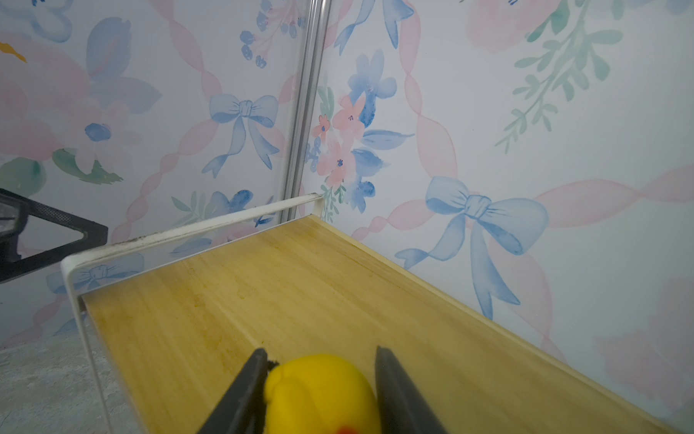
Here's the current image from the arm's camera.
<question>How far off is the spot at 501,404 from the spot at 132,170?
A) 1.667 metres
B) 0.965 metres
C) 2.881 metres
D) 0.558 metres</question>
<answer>D</answer>
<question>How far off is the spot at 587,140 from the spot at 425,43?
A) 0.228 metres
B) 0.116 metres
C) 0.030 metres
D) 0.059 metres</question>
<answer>A</answer>
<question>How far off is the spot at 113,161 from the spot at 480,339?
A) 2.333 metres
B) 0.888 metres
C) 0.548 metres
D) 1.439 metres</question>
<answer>C</answer>
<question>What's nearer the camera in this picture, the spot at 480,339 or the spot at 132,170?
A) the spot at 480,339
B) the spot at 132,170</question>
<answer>A</answer>
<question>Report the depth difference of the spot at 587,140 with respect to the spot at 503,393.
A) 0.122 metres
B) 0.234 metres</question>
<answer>A</answer>
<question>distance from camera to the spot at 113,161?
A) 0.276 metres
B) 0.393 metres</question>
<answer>B</answer>
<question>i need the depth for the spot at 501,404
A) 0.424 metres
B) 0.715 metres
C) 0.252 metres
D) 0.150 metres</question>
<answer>D</answer>
